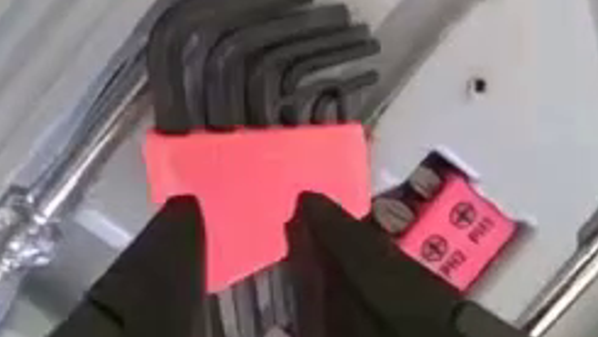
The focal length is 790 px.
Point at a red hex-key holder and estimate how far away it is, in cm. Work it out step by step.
Position in the image: (235, 189)
Edge pixels: (256, 131), (261, 270)
Size in pixels = √((261 - 256)² + (270 - 131)²) = 139 px
Actual size ≈ 2.3 cm
Distance = focal length × actual size / size in pixels = 790 × 2.3 / 139 = 13.1 cm
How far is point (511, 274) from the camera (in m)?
0.144
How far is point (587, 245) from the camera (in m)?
0.148
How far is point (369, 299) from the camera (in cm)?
7.7
